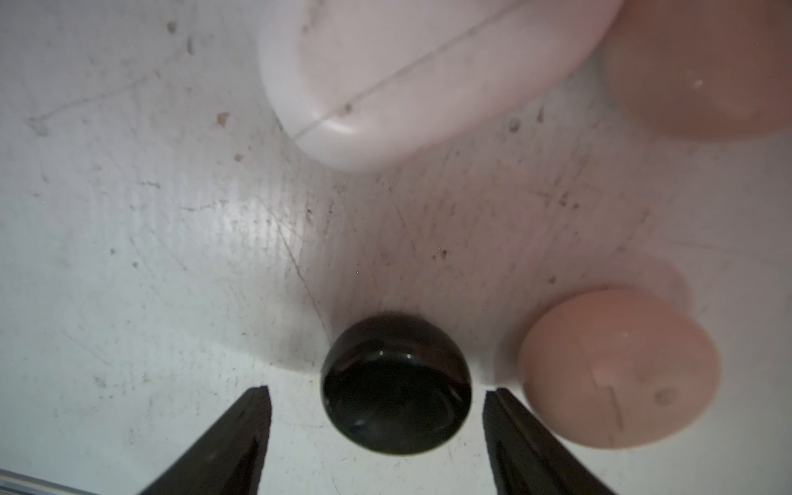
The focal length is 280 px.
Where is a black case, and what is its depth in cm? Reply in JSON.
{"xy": [396, 385], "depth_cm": 8.3}
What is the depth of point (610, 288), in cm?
8.3
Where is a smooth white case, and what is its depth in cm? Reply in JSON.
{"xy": [420, 72], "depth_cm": 4.6}
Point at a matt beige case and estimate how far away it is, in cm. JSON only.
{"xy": [617, 368], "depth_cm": 7.4}
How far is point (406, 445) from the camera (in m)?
0.092
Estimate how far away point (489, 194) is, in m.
0.076
